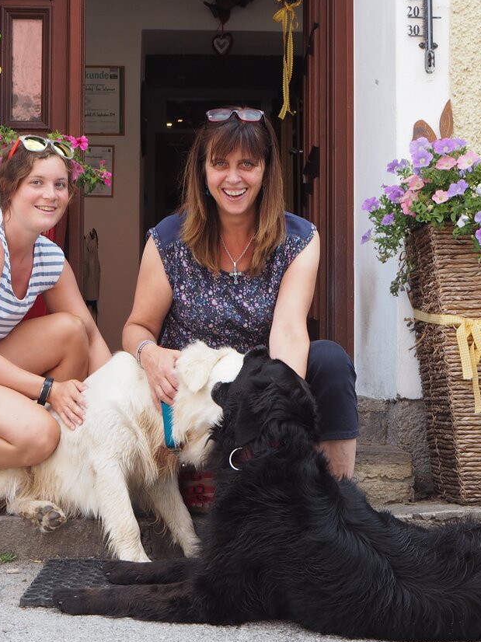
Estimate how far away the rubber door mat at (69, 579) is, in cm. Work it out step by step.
Endpoints: (21, 595), (105, 562)
Physical size ≈ 25.8 cm
Size in the image = √((105 - 21)² + (595 - 562)²) = 90 px
Focal length ≈ 860 px
Depth = focal length · physical size / size in the image = 860 · 25.8 / 90 = 246.5 cm
